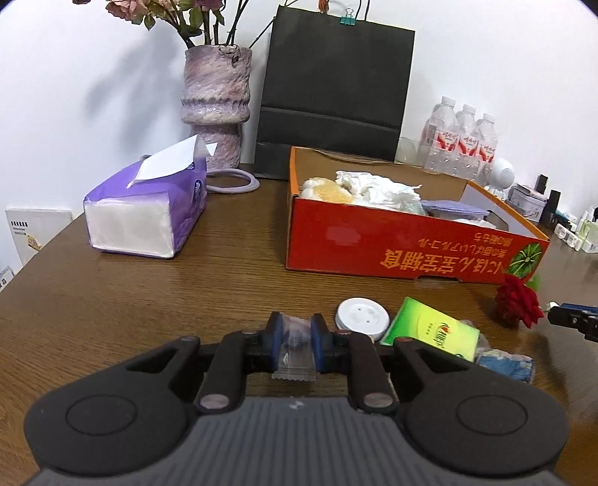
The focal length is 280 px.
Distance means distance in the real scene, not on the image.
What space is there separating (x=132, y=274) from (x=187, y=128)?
450 millimetres

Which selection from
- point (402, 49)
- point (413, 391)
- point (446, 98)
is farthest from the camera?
point (446, 98)

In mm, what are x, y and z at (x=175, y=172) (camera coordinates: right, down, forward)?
(-106, -69, 220)

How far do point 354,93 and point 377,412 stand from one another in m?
0.495

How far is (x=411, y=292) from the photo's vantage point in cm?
25.0

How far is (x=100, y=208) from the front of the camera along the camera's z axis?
0.699 ft

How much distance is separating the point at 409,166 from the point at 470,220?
15.1 centimetres

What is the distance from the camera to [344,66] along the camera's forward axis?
40.6 centimetres

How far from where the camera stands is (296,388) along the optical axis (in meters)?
0.155

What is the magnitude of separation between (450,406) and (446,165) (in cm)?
63.2

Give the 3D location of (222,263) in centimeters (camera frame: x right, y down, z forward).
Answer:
(-7.1, 1.2, 25.8)

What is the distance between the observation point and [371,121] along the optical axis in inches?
17.72

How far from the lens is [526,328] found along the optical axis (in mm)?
212

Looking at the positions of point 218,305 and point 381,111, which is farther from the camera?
point 381,111

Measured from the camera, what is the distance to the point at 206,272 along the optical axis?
243 millimetres

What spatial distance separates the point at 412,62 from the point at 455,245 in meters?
0.488

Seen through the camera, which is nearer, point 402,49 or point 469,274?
point 469,274

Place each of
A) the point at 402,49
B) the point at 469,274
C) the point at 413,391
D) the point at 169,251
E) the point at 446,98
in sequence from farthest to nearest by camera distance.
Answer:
the point at 446,98
the point at 402,49
the point at 469,274
the point at 169,251
the point at 413,391

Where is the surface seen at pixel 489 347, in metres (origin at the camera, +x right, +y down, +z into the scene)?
(0.154, 0.078, 0.176)

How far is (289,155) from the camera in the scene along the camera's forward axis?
47.4 cm

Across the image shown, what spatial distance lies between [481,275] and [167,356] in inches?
12.38

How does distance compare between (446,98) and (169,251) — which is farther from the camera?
(446,98)

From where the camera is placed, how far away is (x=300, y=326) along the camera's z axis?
13.9 centimetres
